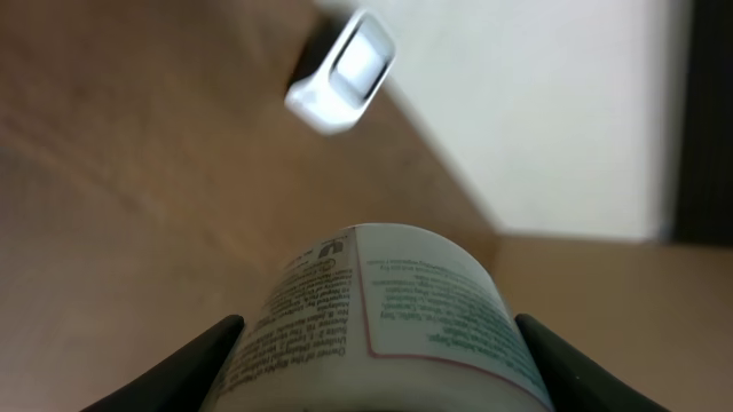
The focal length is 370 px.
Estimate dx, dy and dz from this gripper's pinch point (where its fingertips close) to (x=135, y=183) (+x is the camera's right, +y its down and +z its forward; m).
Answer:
(-0.211, -0.054, 0.240)

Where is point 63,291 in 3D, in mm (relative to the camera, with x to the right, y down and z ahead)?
(-249, 69, 299)

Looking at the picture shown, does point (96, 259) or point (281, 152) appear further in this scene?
point (281, 152)

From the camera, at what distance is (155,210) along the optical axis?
1.147ft

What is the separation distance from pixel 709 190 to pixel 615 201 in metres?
0.142

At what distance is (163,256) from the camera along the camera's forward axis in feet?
1.173

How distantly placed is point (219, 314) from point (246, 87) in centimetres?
25.4

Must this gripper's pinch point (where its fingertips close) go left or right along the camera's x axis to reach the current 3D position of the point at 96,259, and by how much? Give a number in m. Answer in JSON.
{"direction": "left", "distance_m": 0.233}

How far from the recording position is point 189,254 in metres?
0.378

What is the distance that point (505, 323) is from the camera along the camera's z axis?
0.081m

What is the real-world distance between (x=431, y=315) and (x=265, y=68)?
0.428 meters

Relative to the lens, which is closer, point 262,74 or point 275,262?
point 262,74

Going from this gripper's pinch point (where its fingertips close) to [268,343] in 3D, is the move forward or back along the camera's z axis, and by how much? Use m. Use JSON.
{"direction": "back", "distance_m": 0.027}

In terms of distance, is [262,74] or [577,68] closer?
[262,74]

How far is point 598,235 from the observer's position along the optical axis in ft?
2.903

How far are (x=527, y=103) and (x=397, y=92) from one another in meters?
0.209

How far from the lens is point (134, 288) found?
340 millimetres

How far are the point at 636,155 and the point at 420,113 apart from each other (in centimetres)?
35.8

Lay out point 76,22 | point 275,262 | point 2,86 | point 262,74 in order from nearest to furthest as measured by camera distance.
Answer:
point 2,86, point 76,22, point 262,74, point 275,262

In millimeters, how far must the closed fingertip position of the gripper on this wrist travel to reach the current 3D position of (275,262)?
385

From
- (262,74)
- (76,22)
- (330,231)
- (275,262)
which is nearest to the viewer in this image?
(76,22)

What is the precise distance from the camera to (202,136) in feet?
1.247

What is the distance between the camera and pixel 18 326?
280 mm

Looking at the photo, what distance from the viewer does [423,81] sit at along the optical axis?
59.9 cm

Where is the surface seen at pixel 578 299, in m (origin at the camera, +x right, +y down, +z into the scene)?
(0.494, 0.220, 0.871)

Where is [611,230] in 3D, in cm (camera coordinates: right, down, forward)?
(55.5, 5.6, 84.7)

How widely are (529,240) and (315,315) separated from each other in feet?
3.372
